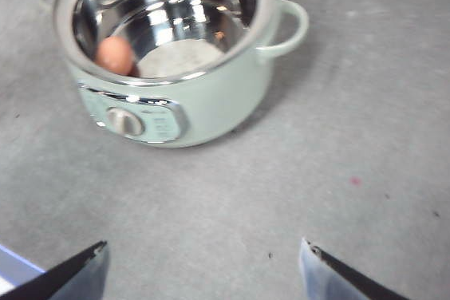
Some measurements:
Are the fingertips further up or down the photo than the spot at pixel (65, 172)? down
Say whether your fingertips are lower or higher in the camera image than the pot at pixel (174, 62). lower
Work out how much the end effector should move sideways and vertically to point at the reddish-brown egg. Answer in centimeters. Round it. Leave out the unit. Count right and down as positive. -11, -6
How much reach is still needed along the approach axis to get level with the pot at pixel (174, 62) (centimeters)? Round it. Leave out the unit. 38
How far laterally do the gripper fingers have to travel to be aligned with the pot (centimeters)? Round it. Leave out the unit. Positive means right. -5
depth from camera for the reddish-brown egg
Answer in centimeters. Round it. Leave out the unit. 42
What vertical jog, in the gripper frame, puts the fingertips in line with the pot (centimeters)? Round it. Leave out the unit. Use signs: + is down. -5
